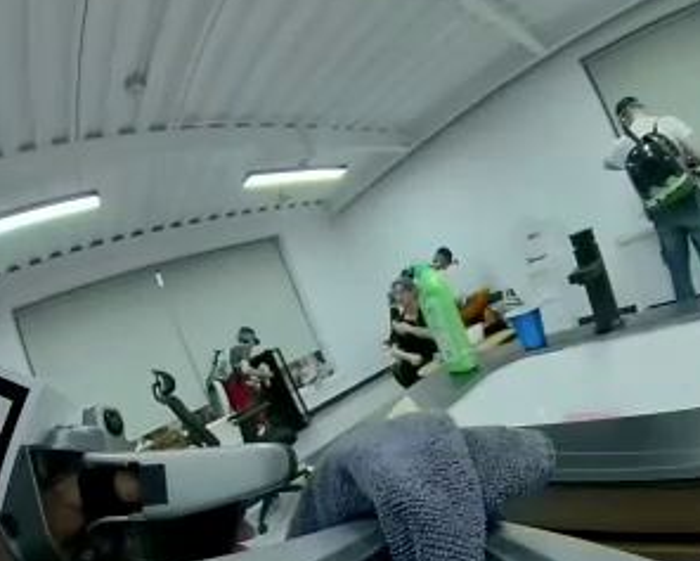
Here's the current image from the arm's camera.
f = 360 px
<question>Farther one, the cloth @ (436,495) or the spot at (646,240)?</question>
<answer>The more distant is the spot at (646,240).</answer>
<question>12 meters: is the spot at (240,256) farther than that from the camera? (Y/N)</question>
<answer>N</answer>
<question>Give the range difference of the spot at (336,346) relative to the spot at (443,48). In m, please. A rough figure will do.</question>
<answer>2.5 meters.</answer>
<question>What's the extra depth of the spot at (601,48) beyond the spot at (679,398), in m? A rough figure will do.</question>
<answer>2.5 meters farther.</answer>
